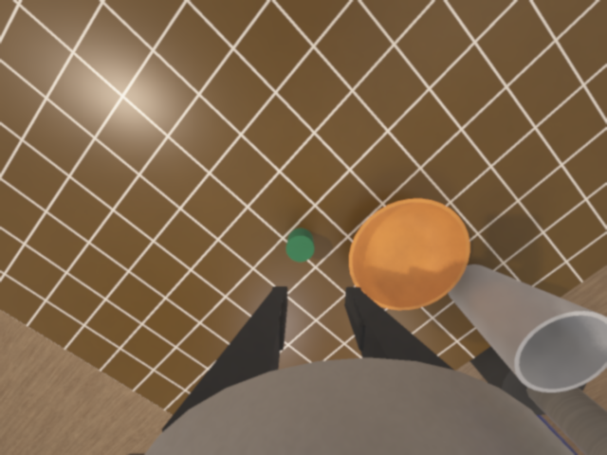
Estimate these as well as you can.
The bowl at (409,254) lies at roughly 219 mm from the camera.
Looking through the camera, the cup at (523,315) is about 153 mm away.
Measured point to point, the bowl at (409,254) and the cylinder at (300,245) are 109 mm apart.
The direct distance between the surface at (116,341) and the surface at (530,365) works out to 389 mm.
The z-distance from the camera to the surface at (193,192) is 206 mm.
